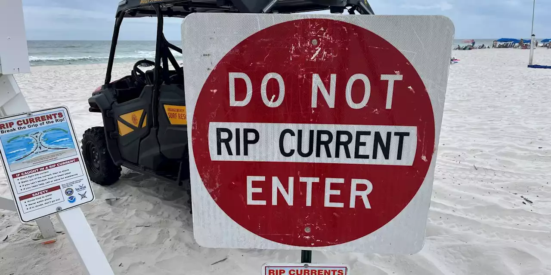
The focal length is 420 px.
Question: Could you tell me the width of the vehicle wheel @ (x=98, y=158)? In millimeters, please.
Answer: 253 mm

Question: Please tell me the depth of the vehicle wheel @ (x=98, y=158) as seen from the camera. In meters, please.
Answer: 4.043 m

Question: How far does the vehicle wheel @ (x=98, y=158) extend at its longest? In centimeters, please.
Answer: 57.8 cm

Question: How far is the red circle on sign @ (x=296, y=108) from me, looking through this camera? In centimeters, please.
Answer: 153.1 cm

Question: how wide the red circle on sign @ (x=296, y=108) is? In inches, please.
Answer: 33.4 in

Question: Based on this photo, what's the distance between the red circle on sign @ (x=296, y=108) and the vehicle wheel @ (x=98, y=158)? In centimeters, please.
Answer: 309.9 cm

